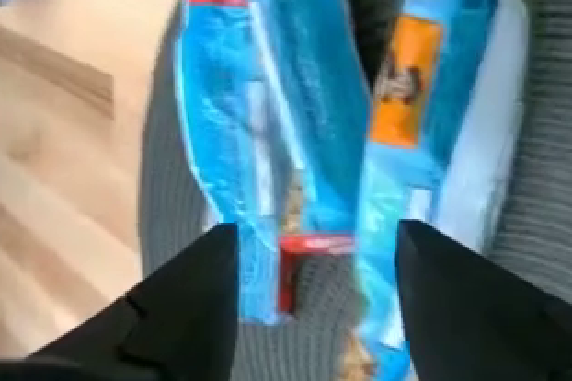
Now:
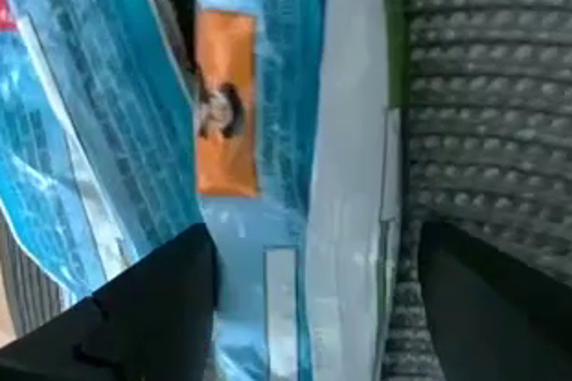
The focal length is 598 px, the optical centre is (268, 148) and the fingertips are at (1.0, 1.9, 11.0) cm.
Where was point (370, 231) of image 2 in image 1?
[487, 186]
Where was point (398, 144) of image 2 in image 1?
[517, 129]
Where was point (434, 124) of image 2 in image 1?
[547, 116]
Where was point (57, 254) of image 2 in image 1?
[224, 179]
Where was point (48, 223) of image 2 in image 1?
[222, 154]
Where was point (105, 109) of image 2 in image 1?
[304, 74]
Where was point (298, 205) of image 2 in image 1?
[442, 159]
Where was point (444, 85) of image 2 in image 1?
[559, 90]
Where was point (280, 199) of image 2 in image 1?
[430, 153]
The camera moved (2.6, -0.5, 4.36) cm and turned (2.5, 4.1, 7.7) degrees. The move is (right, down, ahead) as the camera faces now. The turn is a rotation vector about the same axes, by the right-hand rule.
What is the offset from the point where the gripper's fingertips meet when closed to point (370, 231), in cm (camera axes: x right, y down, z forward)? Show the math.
Match in image 1: (487, 186)
Lens distortion: small
With the camera's turn undone = (487, 186) rotated by (-2.5, -4.1, -7.7) degrees = (445, 185)
Parallax in x = 445 - 370 = 75 px
Pixels from centre = 445 - 268 = 177 px
Depth = (focal length * move right - pixels from centre * move ahead) / parallax = (598 * 2.6 - 177 * 4.36) / 75 = (1554.8 - 771.72) / 75 = 783.08 / 75 = 10.4 cm
Right of the camera = (x - centre x) * depth / focal length = (370 - 268) * 10.4 / 598 = 1.8 cm
Down from the camera = (y - centre y) * depth / focal length = (231 - 148) * 10.4 / 598 = 1.4 cm
From the fingertips = (right, down, depth) - fingertips = (1.8, 1.4, 10.4) - (1.0, 1.9, 11.0) = (0.8, -0.5, -0.6) cm
Between the fingers? yes
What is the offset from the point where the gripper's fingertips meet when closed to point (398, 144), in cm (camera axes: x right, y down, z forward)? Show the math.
Match in image 1: (517, 129)
Lens distortion: small
With the camera's turn undone = (517, 129) rotated by (-2.5, -4.1, -7.7) degrees = (465, 126)
Parallax in x = 465 - 398 = 67 px
Pixels from centre = 465 - 268 = 197 px
Depth = (focal length * move right - pixels from centre * move ahead) / parallax = (598 * 2.6 - 197 * 4.36) / 67 = (1554.8 - 858.92) / 67 = 695.88 / 67 = 10.4 cm
Right of the camera = (x - centre x) * depth / focal length = (398 - 268) * 10.4 / 598 = 2.3 cm
Down from the camera = (y - centre y) * depth / focal length = (144 - 148) * 10.4 / 598 = -0.1 cm
From the fingertips = (right, down, depth) - fingertips = (2.3, -0.1, 10.4) - (1.0, 1.9, 11.0) = (1.3, -2.0, -0.6) cm
Between the fingers? no
